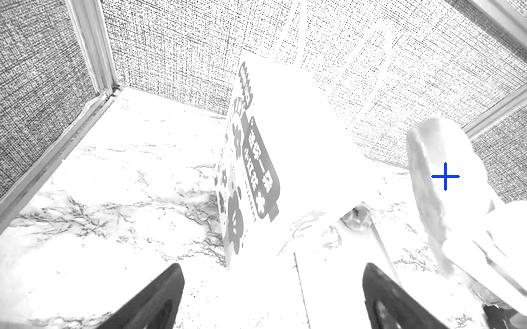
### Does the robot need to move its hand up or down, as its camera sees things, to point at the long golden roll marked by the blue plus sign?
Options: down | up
up

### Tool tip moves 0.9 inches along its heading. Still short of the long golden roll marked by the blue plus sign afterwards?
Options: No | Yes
Yes

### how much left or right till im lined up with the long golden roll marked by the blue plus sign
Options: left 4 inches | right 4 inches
right 4 inches

